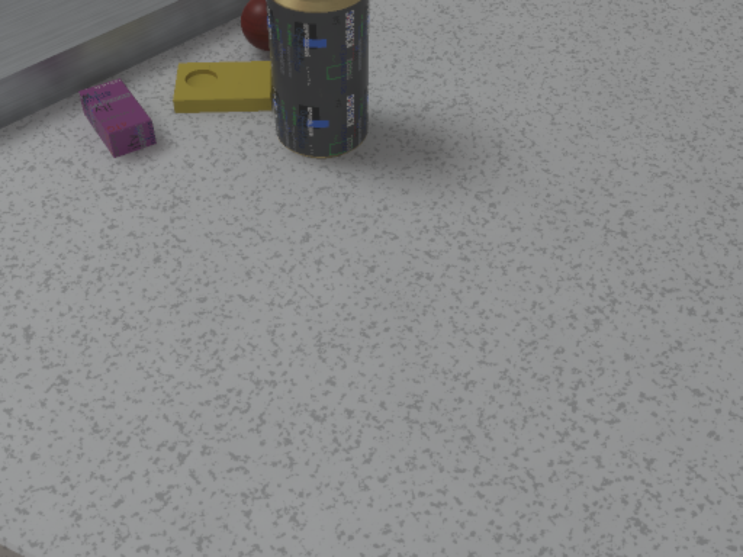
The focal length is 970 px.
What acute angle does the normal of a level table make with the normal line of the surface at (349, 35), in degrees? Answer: 90°
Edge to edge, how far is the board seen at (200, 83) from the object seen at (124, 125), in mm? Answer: 26 millimeters
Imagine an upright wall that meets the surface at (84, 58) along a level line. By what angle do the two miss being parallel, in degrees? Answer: 0°
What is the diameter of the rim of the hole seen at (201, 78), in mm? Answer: 24 millimeters
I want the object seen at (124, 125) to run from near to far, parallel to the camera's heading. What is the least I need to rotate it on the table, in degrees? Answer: 32°
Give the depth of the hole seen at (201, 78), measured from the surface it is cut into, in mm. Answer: 4 millimeters
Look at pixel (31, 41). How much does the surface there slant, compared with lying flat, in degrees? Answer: 0°
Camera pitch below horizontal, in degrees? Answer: 46°
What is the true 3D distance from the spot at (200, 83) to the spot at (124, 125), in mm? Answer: 84 millimeters
